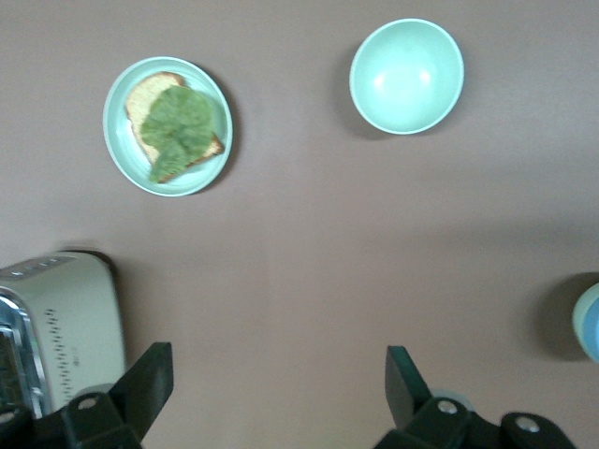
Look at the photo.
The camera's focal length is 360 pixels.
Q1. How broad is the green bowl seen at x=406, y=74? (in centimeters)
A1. I'd put it at 14 centimeters.

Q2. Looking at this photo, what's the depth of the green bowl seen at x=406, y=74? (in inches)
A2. Its depth is about 19 inches.

